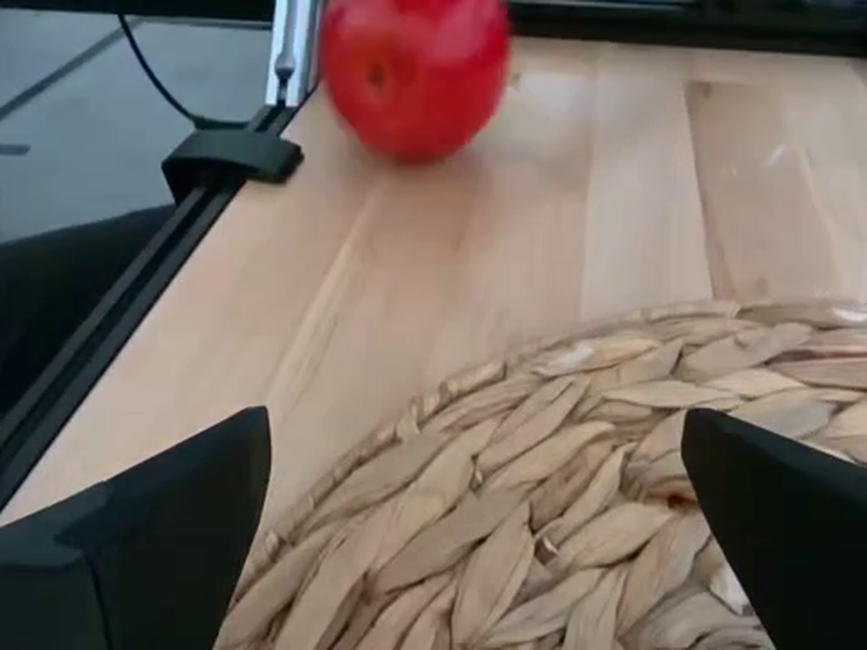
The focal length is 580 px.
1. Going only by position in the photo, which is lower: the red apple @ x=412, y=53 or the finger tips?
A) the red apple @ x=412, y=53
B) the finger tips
B) the finger tips
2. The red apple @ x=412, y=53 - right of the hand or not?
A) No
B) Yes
A) No
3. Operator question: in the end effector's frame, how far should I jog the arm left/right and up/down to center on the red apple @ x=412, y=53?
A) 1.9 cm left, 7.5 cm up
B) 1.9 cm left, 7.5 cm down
A) 1.9 cm left, 7.5 cm up
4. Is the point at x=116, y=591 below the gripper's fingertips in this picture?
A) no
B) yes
B) yes
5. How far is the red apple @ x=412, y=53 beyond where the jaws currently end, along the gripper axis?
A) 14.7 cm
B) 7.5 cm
A) 14.7 cm
